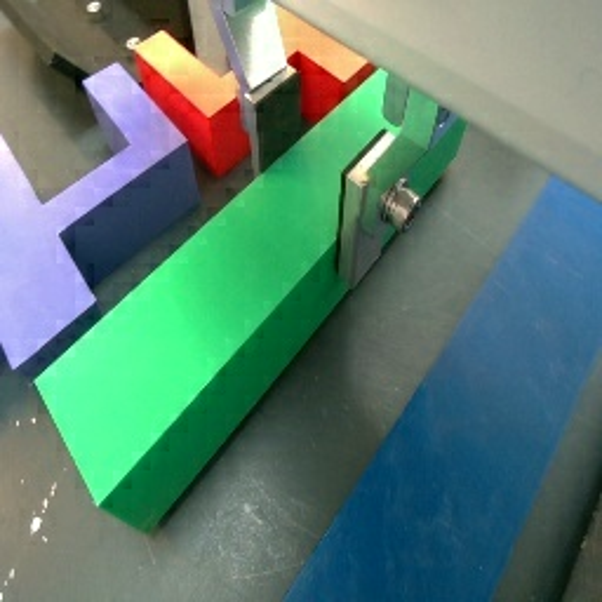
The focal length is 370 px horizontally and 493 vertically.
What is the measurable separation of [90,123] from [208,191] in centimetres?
8.8

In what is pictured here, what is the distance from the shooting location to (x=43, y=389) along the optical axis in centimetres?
12.1

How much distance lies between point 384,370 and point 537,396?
57 millimetres

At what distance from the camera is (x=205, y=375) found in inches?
4.80

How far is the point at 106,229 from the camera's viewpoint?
0.528 feet

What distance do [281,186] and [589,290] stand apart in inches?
4.67

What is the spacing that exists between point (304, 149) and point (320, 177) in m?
0.016

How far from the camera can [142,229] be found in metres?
0.175

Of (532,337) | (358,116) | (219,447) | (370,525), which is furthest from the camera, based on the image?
(358,116)

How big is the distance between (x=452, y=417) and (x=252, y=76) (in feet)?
0.386

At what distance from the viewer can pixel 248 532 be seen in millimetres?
128

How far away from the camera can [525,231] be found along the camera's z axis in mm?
138

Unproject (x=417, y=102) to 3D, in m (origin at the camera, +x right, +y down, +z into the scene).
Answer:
(0.039, -0.048, 0.117)

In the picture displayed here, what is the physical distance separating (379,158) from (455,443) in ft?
0.237

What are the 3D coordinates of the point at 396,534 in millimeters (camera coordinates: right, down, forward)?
(26, 46, 95)

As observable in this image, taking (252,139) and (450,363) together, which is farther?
(252,139)

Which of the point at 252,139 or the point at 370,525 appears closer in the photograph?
the point at 370,525

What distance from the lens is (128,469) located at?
110mm

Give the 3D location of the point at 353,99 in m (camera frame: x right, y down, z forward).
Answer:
(0.030, -0.077, 0.186)

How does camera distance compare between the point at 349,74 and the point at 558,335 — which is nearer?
the point at 558,335

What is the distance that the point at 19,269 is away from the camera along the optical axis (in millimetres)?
138

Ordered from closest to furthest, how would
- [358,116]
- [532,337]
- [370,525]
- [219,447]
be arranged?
[370,525], [532,337], [219,447], [358,116]

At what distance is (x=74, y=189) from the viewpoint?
0.155 meters
